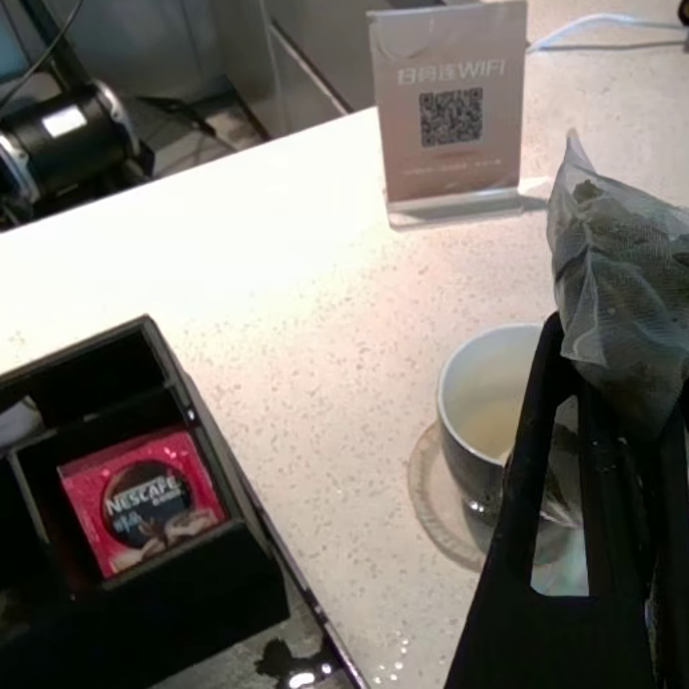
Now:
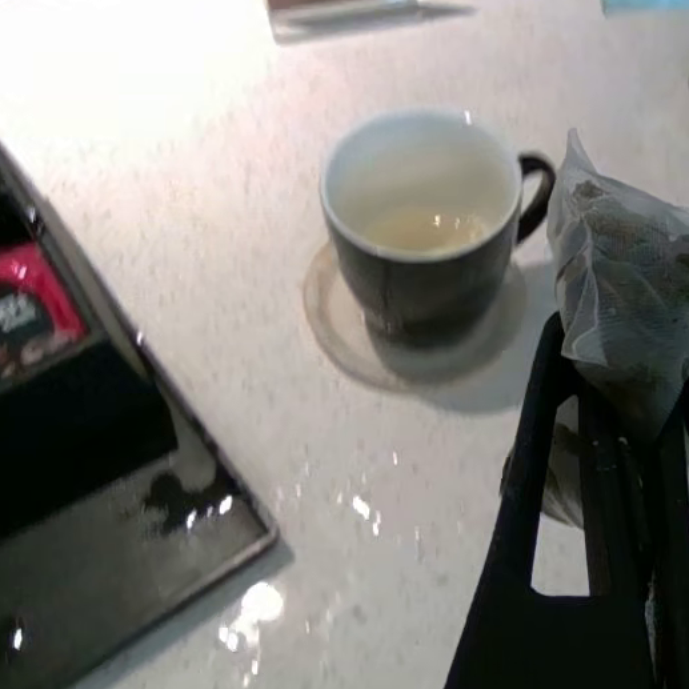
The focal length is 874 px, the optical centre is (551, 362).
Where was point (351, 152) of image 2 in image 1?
[462, 358]
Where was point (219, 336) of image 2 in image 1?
[330, 508]
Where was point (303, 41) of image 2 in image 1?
[415, 229]
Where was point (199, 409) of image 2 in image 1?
[309, 579]
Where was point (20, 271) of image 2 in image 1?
[172, 453]
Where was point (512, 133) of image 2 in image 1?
hidden
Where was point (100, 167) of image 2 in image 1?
[233, 342]
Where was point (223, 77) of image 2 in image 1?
[344, 262]
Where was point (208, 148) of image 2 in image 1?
[328, 328]
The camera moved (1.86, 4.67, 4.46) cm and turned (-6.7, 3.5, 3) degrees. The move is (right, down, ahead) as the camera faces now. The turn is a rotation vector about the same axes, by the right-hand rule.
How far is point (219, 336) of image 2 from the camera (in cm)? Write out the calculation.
Same point in image 1: (330, 508)
Lens distortion: small
With the camera's turn undone = (330, 508) rotated by (6.7, -3.5, -3) degrees = (281, 419)
Disparity in y = 419 - 336 = 83 px
Pixels from centre = 419 - 362 = 57 px
Depth = (focal length · move down - pixels from centre · move ahead) / disparity = (874 · 4.67 - 57 · 4.46) / 83 = (4081.58 - 254.22) / 83 = 3827.36 / 83 = 46.1 cm
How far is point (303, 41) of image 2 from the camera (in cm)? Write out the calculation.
Same point in image 1: (415, 229)
Lens distortion: small
With the camera's turn undone = (415, 229) rotated by (6.7, -3.5, -3) degrees = (346, 129)
Disparity in y = 129 - 41 = 88 px
Pixels from centre = 129 - 362 = -233 px
Depth = (focal length · move down - pixels from centre · move ahead) / disparity = (874 · 4.67 - (-233) · 4.46) / 88 = (4081.58 - (-1039.18)) / 88 = 5120.76 / 88 = 58.2 cm
